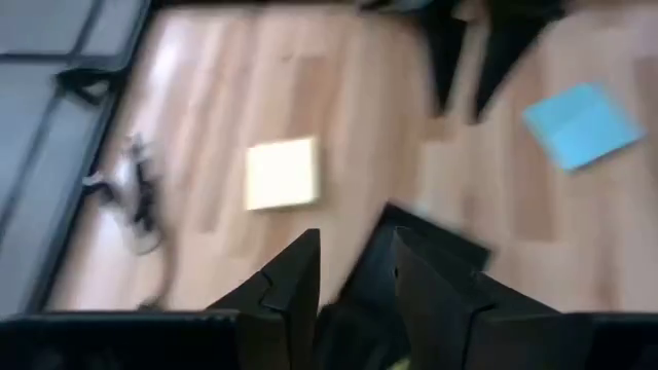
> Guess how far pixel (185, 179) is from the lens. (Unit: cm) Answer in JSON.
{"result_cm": 39.9}
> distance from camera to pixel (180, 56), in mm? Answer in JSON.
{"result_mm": 462}
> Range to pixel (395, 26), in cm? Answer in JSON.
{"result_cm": 41.6}
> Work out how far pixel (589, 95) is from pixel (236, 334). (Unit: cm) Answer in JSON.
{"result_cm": 43.1}
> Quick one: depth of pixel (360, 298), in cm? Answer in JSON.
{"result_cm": 32.4}
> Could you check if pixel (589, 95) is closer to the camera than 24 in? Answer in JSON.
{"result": true}
